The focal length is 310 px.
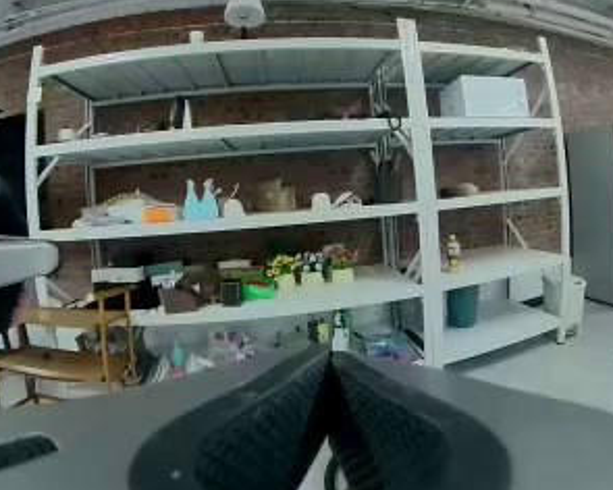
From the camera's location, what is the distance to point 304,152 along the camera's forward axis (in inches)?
79.82

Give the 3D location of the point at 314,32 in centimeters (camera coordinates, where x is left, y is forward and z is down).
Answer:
(-3.7, 190.0, -148.2)

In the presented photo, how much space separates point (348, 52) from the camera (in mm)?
1461

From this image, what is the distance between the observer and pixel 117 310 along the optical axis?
1.54 metres

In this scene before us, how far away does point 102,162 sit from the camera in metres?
1.89

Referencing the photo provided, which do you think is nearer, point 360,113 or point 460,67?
point 460,67

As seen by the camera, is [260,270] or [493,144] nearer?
[260,270]

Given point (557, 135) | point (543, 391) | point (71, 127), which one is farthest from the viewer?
point (71, 127)

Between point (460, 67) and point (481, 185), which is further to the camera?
point (481, 185)

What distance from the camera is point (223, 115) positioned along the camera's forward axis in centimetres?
194.2

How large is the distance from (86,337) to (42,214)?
0.71 meters

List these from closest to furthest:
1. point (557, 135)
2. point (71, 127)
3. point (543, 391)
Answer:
point (543, 391) → point (557, 135) → point (71, 127)

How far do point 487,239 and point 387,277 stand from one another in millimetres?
1079

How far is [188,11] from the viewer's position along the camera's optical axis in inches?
71.85

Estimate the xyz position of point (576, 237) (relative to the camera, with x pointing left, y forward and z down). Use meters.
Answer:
(-2.358, 2.221, 0.005)

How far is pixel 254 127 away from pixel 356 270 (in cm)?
110.3

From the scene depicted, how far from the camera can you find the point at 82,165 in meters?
1.92

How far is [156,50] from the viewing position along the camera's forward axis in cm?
126.8

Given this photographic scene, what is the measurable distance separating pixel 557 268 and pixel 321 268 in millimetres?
1780

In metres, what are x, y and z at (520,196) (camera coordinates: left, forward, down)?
(-1.194, 1.518, -0.247)

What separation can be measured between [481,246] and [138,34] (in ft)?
9.92

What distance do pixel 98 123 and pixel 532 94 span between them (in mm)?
3429

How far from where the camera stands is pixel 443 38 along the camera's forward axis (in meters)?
1.97
